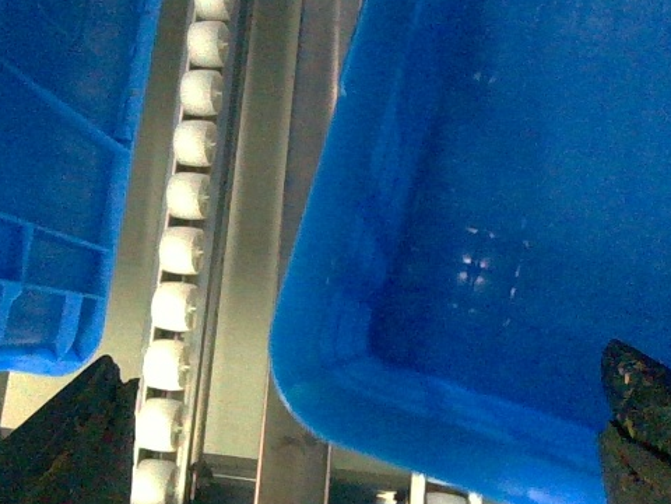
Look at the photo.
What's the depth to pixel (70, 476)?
about 75 mm
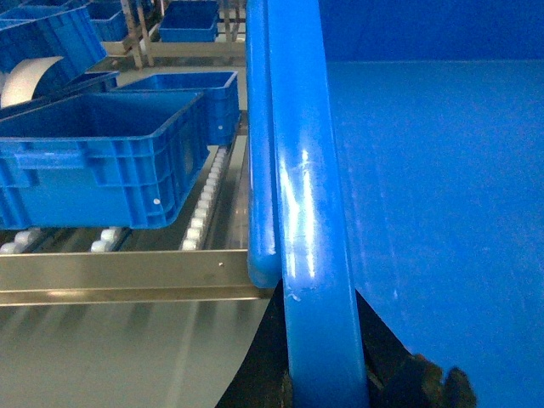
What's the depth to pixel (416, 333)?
about 213 mm
